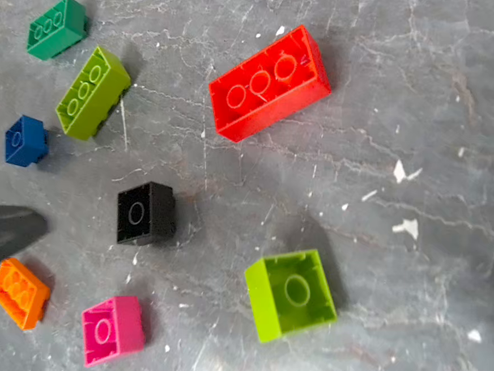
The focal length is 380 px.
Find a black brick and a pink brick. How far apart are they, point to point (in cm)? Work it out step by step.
Black brick: at (145, 213), depth ~ 23.4 cm
Pink brick: at (111, 329), depth ~ 23.1 cm
Offset across the image ~ 6.8 cm
Depth offset = 23.4 - 23.1 = 0.3 cm
Distance = sqrt(offset across the image**2 + depth offset**2) = sqrt(6.8**2 + 0.3**2) = 6.8 cm
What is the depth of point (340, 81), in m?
0.205
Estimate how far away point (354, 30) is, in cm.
20.7
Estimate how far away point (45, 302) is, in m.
0.307
